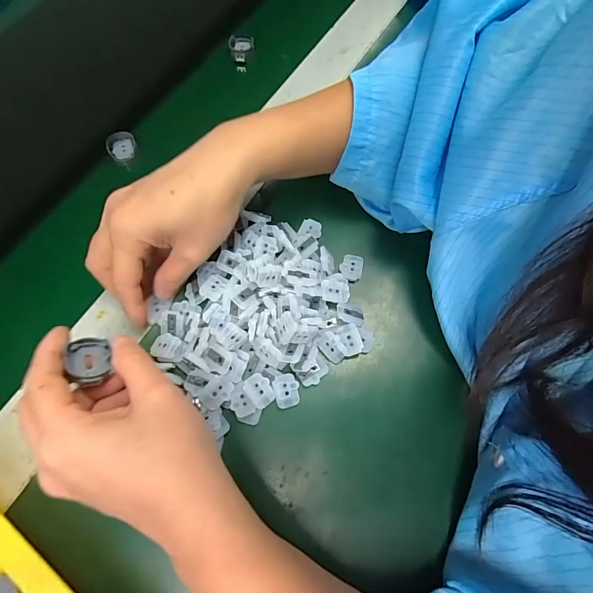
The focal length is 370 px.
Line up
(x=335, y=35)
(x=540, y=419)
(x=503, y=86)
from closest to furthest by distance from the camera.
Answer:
(x=540, y=419), (x=503, y=86), (x=335, y=35)

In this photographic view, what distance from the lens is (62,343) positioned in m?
0.210

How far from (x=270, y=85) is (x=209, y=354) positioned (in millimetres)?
318

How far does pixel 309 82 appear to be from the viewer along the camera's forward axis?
0.372 metres

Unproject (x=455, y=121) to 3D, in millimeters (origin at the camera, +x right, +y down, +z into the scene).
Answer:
(99, -109, 231)

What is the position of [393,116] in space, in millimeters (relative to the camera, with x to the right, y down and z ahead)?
(66, -124, 256)

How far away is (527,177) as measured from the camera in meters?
0.214

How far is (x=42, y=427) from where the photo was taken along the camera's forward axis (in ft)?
0.562

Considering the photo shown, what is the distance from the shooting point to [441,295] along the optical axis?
250mm

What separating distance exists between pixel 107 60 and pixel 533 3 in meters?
0.842

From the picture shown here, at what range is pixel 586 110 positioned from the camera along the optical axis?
191 millimetres

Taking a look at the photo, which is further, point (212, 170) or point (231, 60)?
point (231, 60)

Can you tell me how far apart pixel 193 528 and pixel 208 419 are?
79 millimetres

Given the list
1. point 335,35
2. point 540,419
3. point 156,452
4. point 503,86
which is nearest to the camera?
point 156,452

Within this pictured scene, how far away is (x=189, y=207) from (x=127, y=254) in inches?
1.90

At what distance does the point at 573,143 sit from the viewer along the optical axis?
0.198 m

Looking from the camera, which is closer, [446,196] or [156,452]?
[156,452]

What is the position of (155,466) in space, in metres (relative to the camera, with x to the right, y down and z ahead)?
(-0.064, 0.078, 0.169)

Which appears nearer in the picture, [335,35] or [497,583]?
[497,583]

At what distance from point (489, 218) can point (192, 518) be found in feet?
0.758

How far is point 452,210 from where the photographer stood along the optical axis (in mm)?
234

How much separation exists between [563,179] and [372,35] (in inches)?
11.39

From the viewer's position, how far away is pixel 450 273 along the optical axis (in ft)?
0.804
